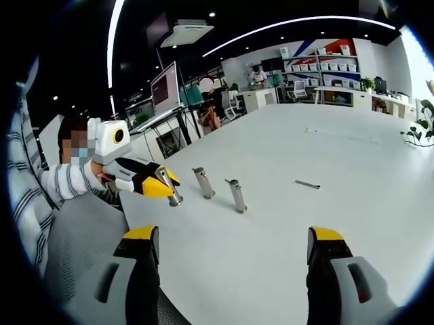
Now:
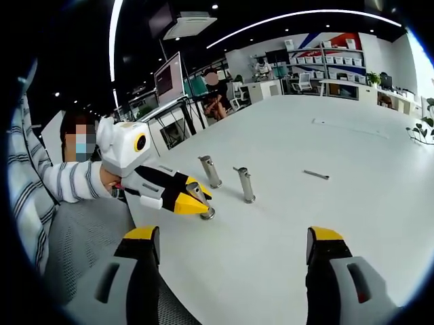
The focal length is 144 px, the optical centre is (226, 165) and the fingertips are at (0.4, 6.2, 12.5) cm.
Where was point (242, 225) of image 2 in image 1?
[234, 234]
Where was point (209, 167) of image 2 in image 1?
[203, 179]
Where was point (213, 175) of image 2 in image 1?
[206, 187]
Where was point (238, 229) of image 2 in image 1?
[231, 238]
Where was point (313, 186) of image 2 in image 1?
[304, 195]
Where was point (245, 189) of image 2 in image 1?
[236, 200]
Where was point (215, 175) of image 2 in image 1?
[209, 186]
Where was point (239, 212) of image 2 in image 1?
[232, 222]
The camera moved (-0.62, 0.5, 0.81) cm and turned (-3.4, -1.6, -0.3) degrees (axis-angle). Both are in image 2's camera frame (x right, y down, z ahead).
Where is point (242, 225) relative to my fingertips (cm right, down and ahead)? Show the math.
Same point in image 1: (234, 234)
Lens distortion: small
Corrected for the turn = (234, 234) rotated by (3.4, 1.6, 0.3) degrees = (237, 224)
Shift in x = 237 - 242 = -5 px, too small to triangulate
Depth ≈ 19.7 cm
Right of the camera ≈ 2.4 cm
Down from the camera ≈ 8.6 cm
Offset = (right, down, depth) - fingertips = (2.4, 8.6, 19.7) - (0.4, 6.2, 12.5) = (2.0, 2.4, 7.2) cm
Would the fingertips close on that exact spot? no
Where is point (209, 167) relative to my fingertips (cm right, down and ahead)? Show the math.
Same point in image 1: (203, 179)
Lens distortion: small
Corrected for the turn = (203, 179) rotated by (3.4, 1.6, 0.3) degrees = (207, 170)
Shift in y = 170 - 167 = 3 px, too small to triangulate
Depth ≈ 25.8 cm
Right of the camera ≈ -2.9 cm
Down from the camera ≈ 0.3 cm
Offset = (right, down, depth) - fingertips = (-2.9, 0.3, 25.8) - (0.4, 6.2, 12.5) = (-3.3, -5.9, 13.3) cm
Would the fingertips close on that exact spot? no
